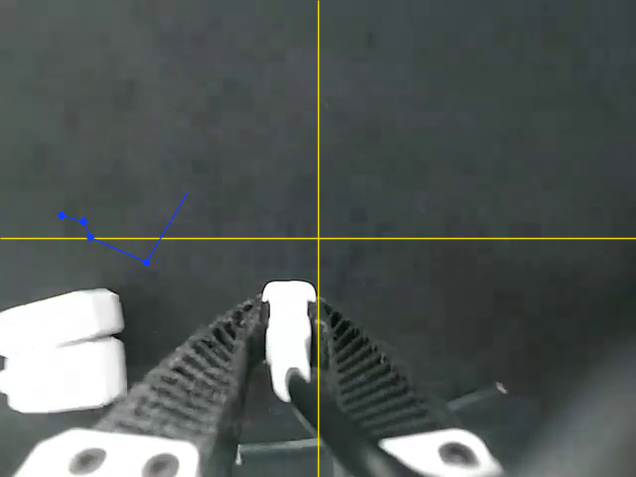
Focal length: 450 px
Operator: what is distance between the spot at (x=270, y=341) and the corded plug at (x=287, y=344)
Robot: 0.2 inches
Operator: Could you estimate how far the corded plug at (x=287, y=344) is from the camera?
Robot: 4.6 inches
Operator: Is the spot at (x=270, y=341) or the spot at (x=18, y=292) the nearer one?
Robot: The spot at (x=270, y=341)
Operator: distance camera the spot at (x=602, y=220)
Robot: 8.2 inches
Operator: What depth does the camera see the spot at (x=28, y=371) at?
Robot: 8.2 inches
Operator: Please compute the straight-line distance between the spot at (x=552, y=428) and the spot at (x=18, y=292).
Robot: 10.7 inches
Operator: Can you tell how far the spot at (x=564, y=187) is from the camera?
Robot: 8.3 inches
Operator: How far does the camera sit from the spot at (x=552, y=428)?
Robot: 8.1 inches
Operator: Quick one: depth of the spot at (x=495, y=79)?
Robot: 8.6 inches
